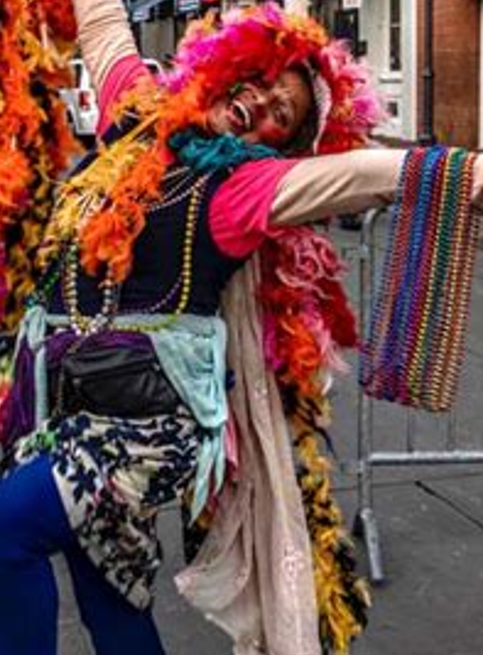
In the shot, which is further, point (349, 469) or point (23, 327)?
point (349, 469)

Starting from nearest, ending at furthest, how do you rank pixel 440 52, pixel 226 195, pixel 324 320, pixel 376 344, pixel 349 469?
1. pixel 226 195
2. pixel 324 320
3. pixel 376 344
4. pixel 349 469
5. pixel 440 52

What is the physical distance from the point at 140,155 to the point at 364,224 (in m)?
2.22

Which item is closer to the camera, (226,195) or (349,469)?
(226,195)

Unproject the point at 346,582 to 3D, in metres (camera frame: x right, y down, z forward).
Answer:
(0.23, 0.58, 3.02)

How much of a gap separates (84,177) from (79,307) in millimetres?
283

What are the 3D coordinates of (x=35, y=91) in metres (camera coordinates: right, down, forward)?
(-0.44, -0.51, 2.67)

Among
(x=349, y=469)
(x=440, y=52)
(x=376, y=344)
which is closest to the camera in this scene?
(x=376, y=344)

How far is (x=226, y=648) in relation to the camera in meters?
3.94

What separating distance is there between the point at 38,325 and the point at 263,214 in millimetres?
542

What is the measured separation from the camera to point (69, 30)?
2805 mm

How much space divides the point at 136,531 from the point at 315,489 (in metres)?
0.62

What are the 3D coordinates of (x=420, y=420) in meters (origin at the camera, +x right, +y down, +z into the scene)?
(0.85, 0.43, 6.27)

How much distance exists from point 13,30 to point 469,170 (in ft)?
3.25

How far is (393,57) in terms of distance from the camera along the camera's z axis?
80.4ft

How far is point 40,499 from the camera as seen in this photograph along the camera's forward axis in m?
2.42

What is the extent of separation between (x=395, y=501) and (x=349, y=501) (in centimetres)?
20

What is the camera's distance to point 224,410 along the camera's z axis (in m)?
2.58

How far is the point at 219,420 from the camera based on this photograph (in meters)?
2.56

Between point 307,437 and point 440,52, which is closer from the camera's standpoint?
point 307,437

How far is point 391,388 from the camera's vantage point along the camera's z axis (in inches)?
133

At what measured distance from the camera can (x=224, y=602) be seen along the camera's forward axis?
2.90 meters

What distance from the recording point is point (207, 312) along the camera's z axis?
2525mm
